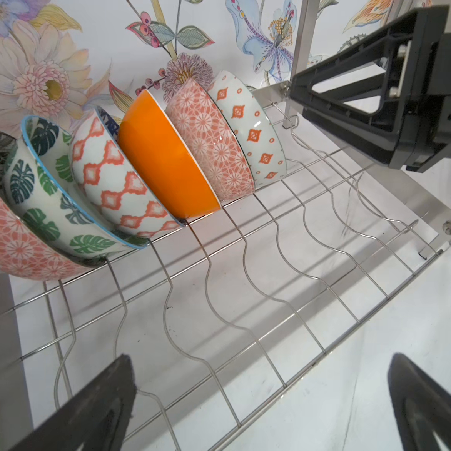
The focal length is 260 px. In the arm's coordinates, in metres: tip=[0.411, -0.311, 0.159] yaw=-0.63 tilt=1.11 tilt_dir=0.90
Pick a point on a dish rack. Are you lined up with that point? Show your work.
Dish rack: at (1, 338)
Spot straight below the gripper: (247, 405)
Offset right in the image: about -0.169 m
Offset up in the image: about 0.033 m
Image right, in the arm's axes = (cos(yaw), sin(yaw)) = (cos(-0.63), sin(-0.63)) = (0.808, -0.589)
Image up, in the arm's axes = (-sin(yaw), cos(yaw)) = (0.589, 0.808)
Move = offset right * image right + offset up * image up = -0.169 * (0.808, -0.589) + 0.033 * (0.589, 0.808) = (-0.117, 0.126) m
Goal = tip + move = (0.411, -0.311) + (-0.117, 0.126) = (0.294, -0.185) m
Distance to move = sqrt((-0.117)^2 + 0.126^2) = 0.172 m
Lined up (within 0.02 m)? 0.172 >= 0.02, so no
